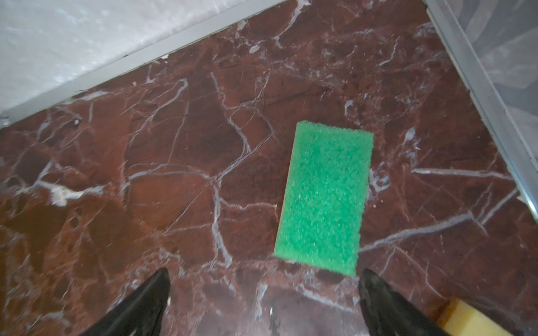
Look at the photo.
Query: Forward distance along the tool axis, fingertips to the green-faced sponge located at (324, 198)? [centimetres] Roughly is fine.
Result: approximately 8 centimetres
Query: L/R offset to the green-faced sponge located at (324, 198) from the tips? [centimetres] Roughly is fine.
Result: 6 centimetres to the right
